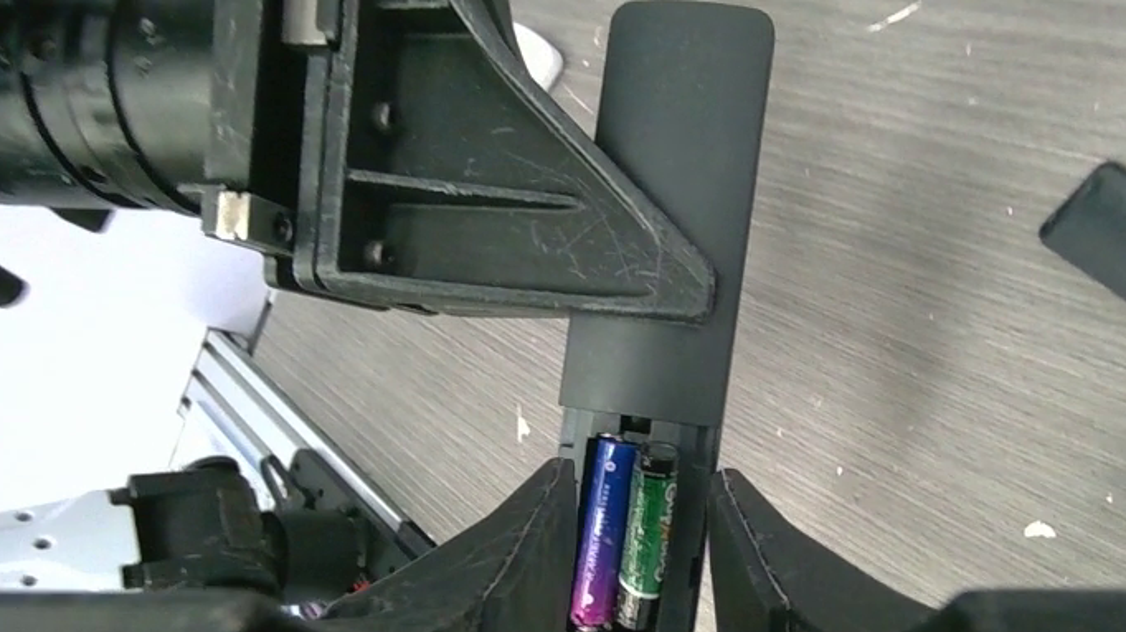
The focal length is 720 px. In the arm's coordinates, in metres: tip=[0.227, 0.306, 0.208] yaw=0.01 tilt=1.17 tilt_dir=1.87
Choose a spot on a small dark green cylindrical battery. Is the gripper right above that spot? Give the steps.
Small dark green cylindrical battery: pixel (652, 482)
Spot straight below the gripper: (673, 483)
Offset right in the image ≈ -0.004 m
Offset up in the image ≈ 0.000 m
Image right, in the arm's axes = (cos(yaw), sin(yaw)) = (cos(0.01), sin(0.01)) = (1.000, 0.010)
Image up, in the arm's axes = (-sin(yaw), cos(yaw)) = (-0.010, 1.000)
Move = offset right * image right + offset up * image up = -0.004 * (1.000, 0.010) + 0.000 * (-0.010, 1.000) = (-0.004, 0.000) m
New position = tip + move = (0.227, 0.306) + (-0.004, 0.000) = (0.223, 0.306) m
Length of the move = sqrt((-0.004)^2 + 0.000^2) = 0.004 m
Lined up (within 0.02 m)? 0.004 < 0.02, so yes
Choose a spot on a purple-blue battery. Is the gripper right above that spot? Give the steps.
Purple-blue battery: pixel (613, 452)
Spot straight below the gripper: (673, 483)
Offset right in the image ≈ -0.012 m
Offset up in the image ≈ 0.007 m
Image right, in the arm's axes = (cos(yaw), sin(yaw)) = (cos(0.01), sin(0.01)) = (1.000, 0.010)
Image up, in the arm's axes = (-sin(yaw), cos(yaw)) = (-0.010, 1.000)
Move = offset right * image right + offset up * image up = -0.012 * (1.000, 0.010) + 0.007 * (-0.010, 1.000) = (-0.012, 0.007) m
New position = tip + move = (0.227, 0.306) + (-0.012, 0.007) = (0.215, 0.313) m
Length of the move = sqrt((-0.012)^2 + 0.007^2) = 0.014 m
Lined up (within 0.02 m)? 0.014 < 0.02, so yes
